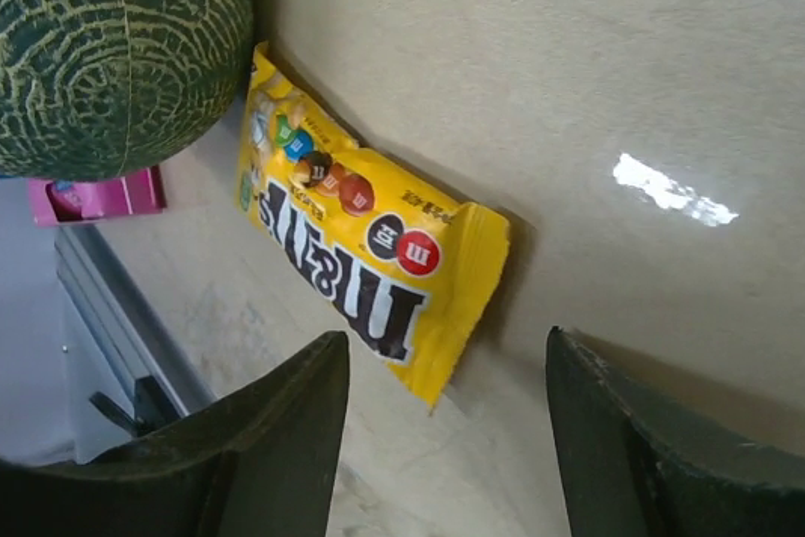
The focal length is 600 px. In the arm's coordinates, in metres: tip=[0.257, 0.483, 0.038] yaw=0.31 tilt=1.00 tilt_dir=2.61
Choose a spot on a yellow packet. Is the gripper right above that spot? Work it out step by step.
Yellow packet: at (406, 261)
Where the gripper would land: (501, 326)
Offset right in the image ≈ -0.017 m
Offset up in the image ≈ 0.019 m
Image right, in the arm's axes = (cos(yaw), sin(yaw)) = (cos(0.31), sin(0.31)) = (0.952, 0.305)
Image up, in the arm's axes = (-sin(yaw), cos(yaw)) = (-0.305, 0.952)
Move = offset right × image right + offset up × image up = -0.017 × (0.952, 0.305) + 0.019 × (-0.305, 0.952) = (-0.022, 0.013) m
Goal = tip + move = (0.257, 0.483) + (-0.022, 0.013) = (0.235, 0.496) m
Length of the move = √((-0.022)² + 0.013²) = 0.026 m
Lined up (within 0.02 m)? 0.026 ≥ 0.02, so no
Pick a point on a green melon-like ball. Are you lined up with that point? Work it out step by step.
Green melon-like ball: at (104, 9)
Where the gripper would land: (501, 326)
Offset right in the image ≈ -0.079 m
Offset up in the image ≈ 0.085 m
Image right, in the arm's axes = (cos(yaw), sin(yaw)) = (cos(0.31), sin(0.31)) = (0.952, 0.305)
Image up, in the arm's axes = (-sin(yaw), cos(yaw)) = (-0.305, 0.952)
Move = offset right × image right + offset up × image up = -0.079 × (0.952, 0.305) + 0.085 × (-0.305, 0.952) = (-0.101, 0.057) m
Goal = tip + move = (0.257, 0.483) + (-0.101, 0.057) = (0.156, 0.540) m
Length of the move = √((-0.101)² + 0.057²) = 0.116 m
Lined up (within 0.02 m)? 0.116 ≥ 0.02, so no
